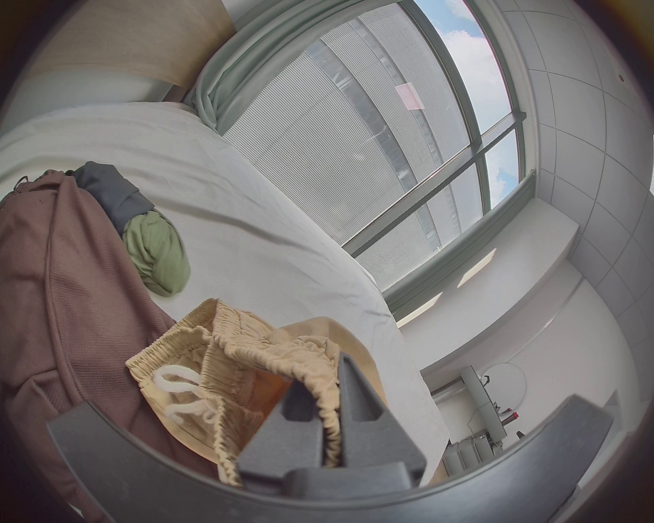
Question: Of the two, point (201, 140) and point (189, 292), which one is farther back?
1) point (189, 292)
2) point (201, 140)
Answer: 2

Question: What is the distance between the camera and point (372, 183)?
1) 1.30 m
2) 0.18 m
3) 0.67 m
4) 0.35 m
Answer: 1

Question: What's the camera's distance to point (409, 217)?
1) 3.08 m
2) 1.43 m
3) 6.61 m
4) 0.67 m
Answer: 2

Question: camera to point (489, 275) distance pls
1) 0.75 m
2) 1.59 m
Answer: 2

